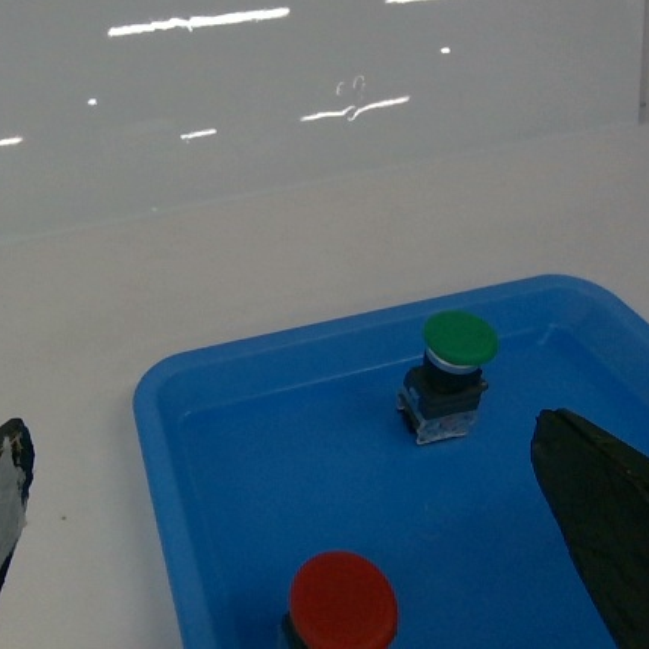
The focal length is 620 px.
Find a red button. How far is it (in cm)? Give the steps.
Position in the image: (343, 601)
Edge pixels: (290, 599), (396, 599)
Size in pixels = 396 - 290 = 106 px
Real size ≈ 3.7 cm
Distance = focal length · real size / size in pixels = 620 · 3.7 / 106 = 21.6 cm
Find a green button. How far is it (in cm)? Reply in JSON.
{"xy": [460, 338], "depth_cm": 31.1}
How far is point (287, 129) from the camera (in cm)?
57.3
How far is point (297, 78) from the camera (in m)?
0.562
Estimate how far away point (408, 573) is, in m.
0.295
